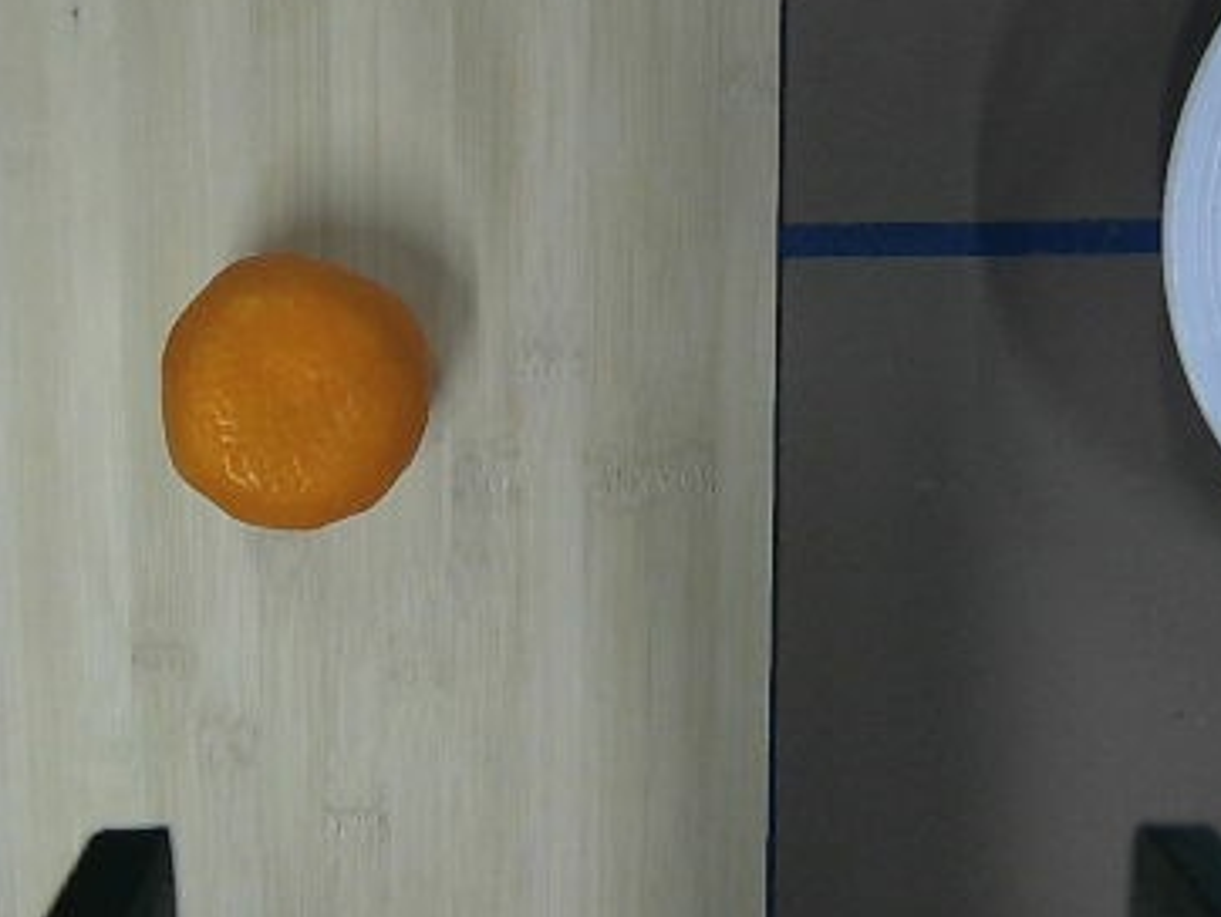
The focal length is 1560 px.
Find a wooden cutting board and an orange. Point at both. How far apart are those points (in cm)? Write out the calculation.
Wooden cutting board: at (446, 743), depth ≈ 46.5 cm
Orange: at (295, 362), depth ≈ 38.6 cm
Gap across the image ≈ 12.1 cm
Depth gap = 46.5 − 38.6 = 7.9 cm
Straight-line distance = √(gap across the image² + depth gap²) = √(12.1² + 7.9²) = 14.5 cm
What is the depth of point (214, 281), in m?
0.41
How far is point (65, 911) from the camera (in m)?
0.13
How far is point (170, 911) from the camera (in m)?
0.15
